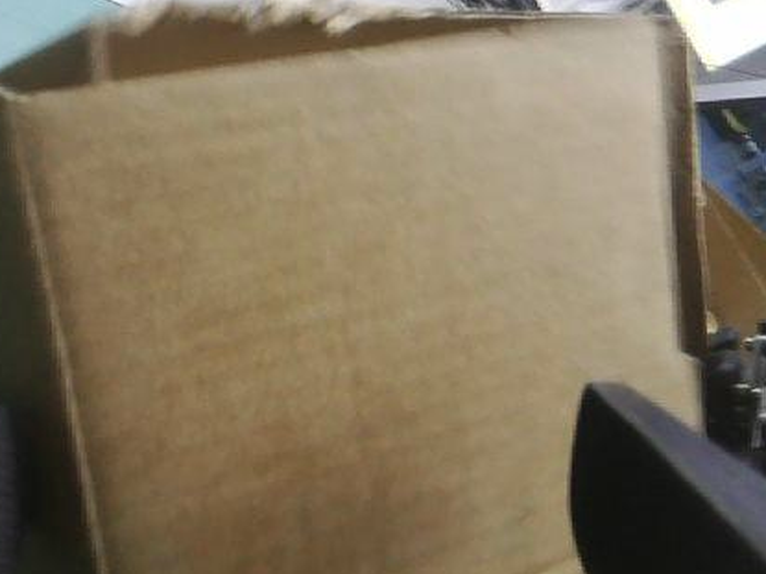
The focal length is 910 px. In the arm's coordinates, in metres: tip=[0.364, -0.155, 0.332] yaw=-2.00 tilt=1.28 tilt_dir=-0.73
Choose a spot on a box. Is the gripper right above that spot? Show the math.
Box: at (294, 268)
Spot straight below the gripper: (262, 477)
Gap right in the image: about -0.007 m (as if seen from straight overhead; perspective puts the point's pixel right of the landing spot)
Gap up in the image: about 0.023 m
Image right, in the arm's axes = (cos(yaw), sin(yaw)) = (cos(-2.00), sin(-2.00)) = (-0.416, -0.909)
Image up, in the arm's axes = (-sin(yaw), cos(yaw)) = (0.909, -0.416)
Move = gap right * image right + gap up * image up = -0.007 * (-0.416, -0.909) + 0.023 * (0.909, -0.416) = (0.024, -0.003) m
New position = tip + move = (0.364, -0.155) + (0.024, -0.003) = (0.388, -0.158) m
Distance to move = sqrt(0.024^2 + (-0.003)^2) = 0.024 m
Lined up (within 0.02 m)? 0.024 >= 0.02, so no
